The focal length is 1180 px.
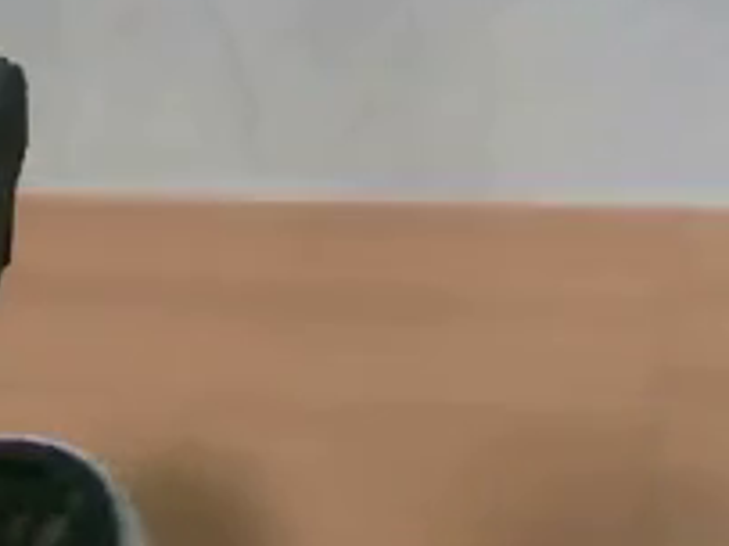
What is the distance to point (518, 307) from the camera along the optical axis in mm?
799

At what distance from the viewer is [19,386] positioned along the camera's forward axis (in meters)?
0.821

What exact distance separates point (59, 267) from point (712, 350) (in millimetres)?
497

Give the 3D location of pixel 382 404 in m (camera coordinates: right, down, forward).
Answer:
(0.012, 0.079, 0.746)

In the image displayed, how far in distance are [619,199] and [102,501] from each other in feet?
1.802

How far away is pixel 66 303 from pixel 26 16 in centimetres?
23.3

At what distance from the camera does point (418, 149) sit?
0.901m

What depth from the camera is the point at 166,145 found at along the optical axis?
0.971m

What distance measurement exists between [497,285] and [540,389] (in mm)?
108

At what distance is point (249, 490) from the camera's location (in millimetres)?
705

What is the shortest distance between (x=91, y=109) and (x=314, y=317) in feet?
0.949

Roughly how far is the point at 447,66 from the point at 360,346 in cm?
21.5

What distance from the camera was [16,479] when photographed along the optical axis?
442 mm

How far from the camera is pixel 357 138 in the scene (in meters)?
0.912

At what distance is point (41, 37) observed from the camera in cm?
93.3

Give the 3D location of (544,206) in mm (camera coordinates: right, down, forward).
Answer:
(137, -52, 893)

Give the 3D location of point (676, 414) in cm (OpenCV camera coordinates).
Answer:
(18.4, 8.2, 70.2)

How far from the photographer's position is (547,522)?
65.1 cm
